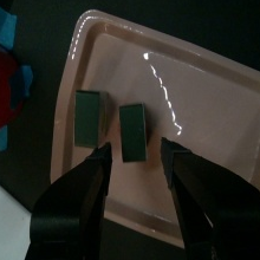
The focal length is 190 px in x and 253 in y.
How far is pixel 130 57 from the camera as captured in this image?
0.595 ft

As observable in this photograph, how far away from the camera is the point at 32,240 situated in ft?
0.229

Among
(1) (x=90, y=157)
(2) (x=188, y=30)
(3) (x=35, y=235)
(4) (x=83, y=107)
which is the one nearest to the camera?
(3) (x=35, y=235)

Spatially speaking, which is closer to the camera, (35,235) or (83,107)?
(35,235)

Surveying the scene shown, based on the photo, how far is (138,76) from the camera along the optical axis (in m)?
0.183

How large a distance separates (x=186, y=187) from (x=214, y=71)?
0.113 m

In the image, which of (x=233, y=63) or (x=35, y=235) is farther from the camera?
(x=233, y=63)

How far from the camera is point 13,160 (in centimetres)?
20.2

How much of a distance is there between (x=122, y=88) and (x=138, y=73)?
0.064ft

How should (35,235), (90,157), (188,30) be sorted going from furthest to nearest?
(188,30)
(90,157)
(35,235)

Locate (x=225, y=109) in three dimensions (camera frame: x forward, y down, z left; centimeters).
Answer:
(18.2, -1.5, -9.4)

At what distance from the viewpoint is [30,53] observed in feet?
0.616

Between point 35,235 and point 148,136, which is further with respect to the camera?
point 148,136

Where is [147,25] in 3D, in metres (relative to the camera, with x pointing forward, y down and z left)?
(0.178, -0.076, -0.017)

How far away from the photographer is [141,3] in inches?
6.95

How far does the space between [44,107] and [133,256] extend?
0.155 m

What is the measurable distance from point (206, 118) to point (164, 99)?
1.71 inches

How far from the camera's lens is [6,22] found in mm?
185

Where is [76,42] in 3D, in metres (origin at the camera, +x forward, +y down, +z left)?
(0.174, -0.062, 0.051)

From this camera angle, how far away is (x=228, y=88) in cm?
18.0

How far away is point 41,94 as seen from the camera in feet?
0.629

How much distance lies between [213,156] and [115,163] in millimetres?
100

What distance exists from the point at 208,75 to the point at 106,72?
0.327ft
